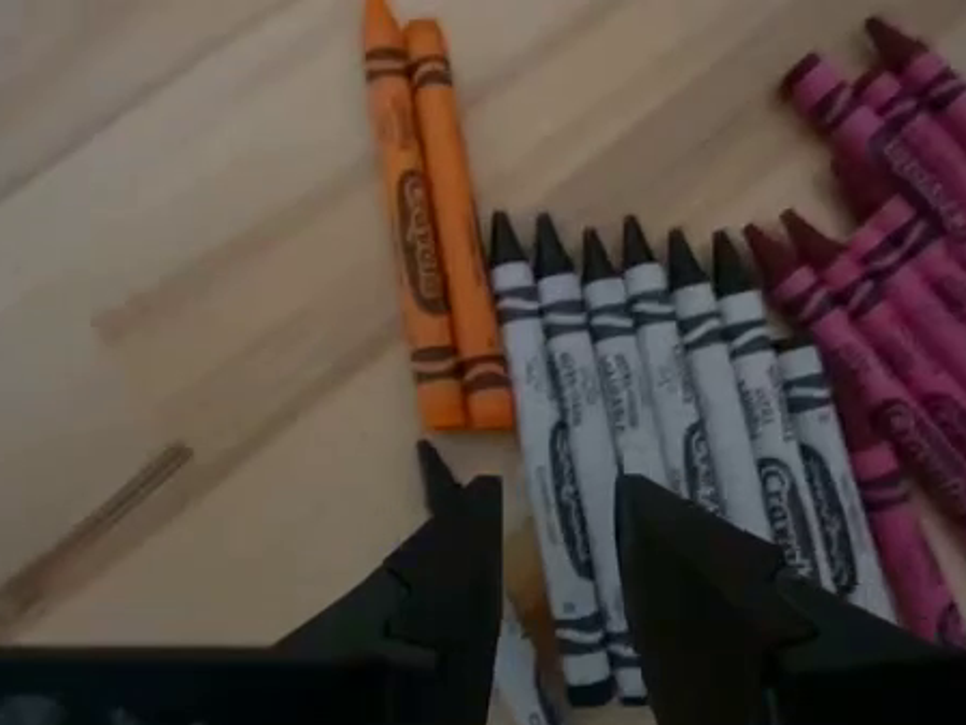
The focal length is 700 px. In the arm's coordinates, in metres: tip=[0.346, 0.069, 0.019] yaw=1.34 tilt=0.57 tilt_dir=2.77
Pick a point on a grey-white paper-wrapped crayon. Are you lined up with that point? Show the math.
Grey-white paper-wrapped crayon: pixel (543, 437)
Going straight down, the gripper lands at: (555, 518)
Error right in the picture: about -0.001 m
Error up in the picture: about 0.015 m
Picture right, in the arm's axes = (cos(yaw), sin(yaw)) = (cos(1.34), sin(1.34)) = (0.229, 0.973)
Picture up, in the arm's axes = (-sin(yaw), cos(yaw)) = (-0.973, 0.229)
Move = error right * picture right + error up * picture up = -0.001 * (0.229, 0.973) + 0.015 * (-0.973, 0.229) = (-0.015, 0.002) m
New position = tip + move = (0.346, 0.069) + (-0.015, 0.002) = (0.331, 0.071) m
Length of the move = sqrt((-0.015)^2 + 0.002^2) = 0.015 m
Lined up (within 0.02 m)? 0.015 < 0.02, so yes
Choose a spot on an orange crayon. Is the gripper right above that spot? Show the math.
Orange crayon: pixel (487, 386)
Going straight down, the gripper lands at: (555, 518)
Error right in the picture: about -0.012 m
Error up in the picture: about 0.024 m
Picture right, in the arm's axes = (cos(yaw), sin(yaw)) = (cos(1.34), sin(1.34)) = (0.229, 0.973)
Picture up, in the arm's axes = (-sin(yaw), cos(yaw)) = (-0.973, 0.229)
Move = error right * picture right + error up * picture up = -0.012 * (0.229, 0.973) + 0.024 * (-0.973, 0.229) = (-0.026, -0.006) m
New position = tip + move = (0.346, 0.069) + (-0.026, -0.006) = (0.320, 0.063) m
Length of the move = sqrt((-0.026)^2 + (-0.006)^2) = 0.027 m
Lined up (within 0.02 m)? 0.027 >= 0.02, so no
